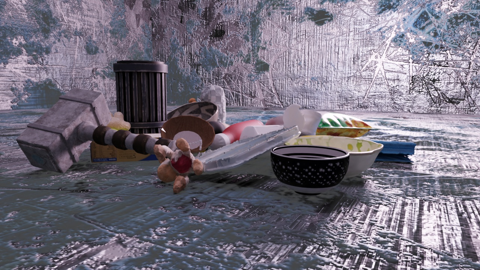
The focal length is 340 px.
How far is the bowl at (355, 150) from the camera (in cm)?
68.0
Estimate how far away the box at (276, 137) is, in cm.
79.6
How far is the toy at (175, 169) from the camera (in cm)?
57.9
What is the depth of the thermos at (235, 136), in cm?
88.9
